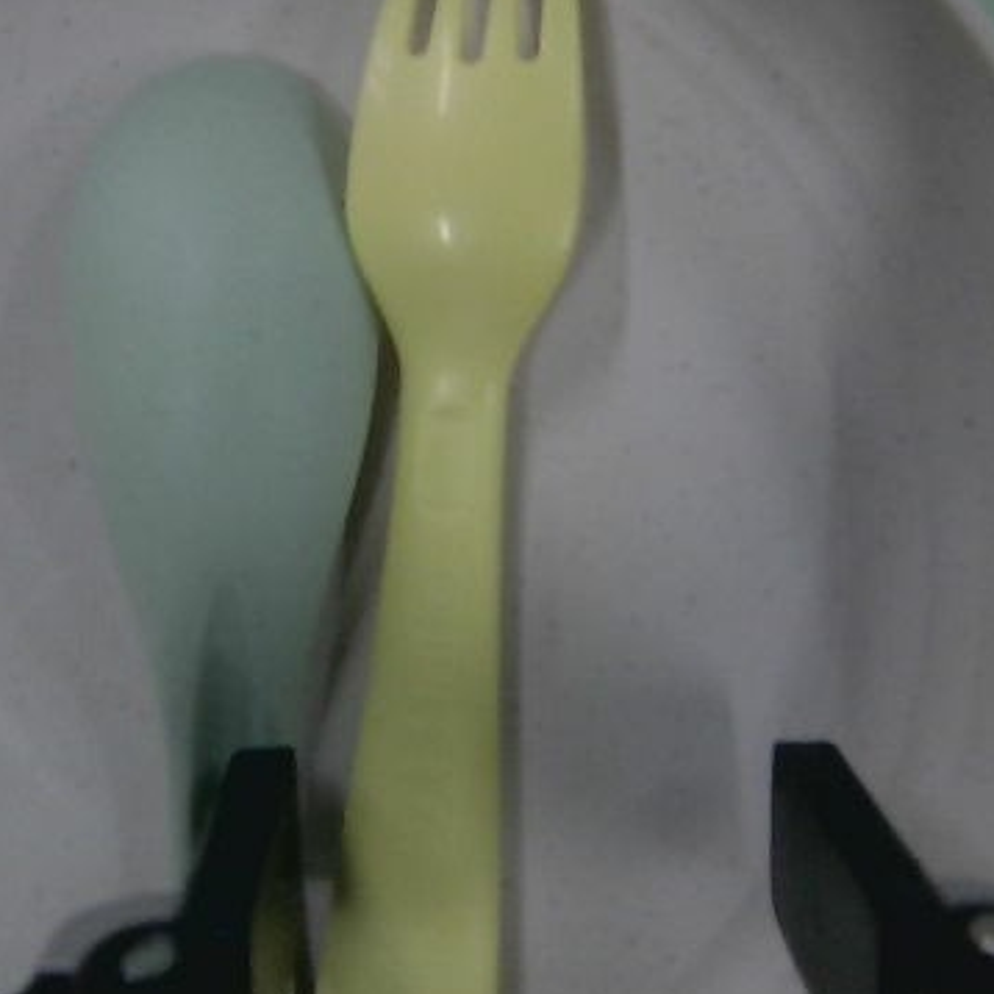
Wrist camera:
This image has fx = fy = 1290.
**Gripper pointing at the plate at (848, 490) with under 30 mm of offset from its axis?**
no

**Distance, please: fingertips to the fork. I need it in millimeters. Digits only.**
78

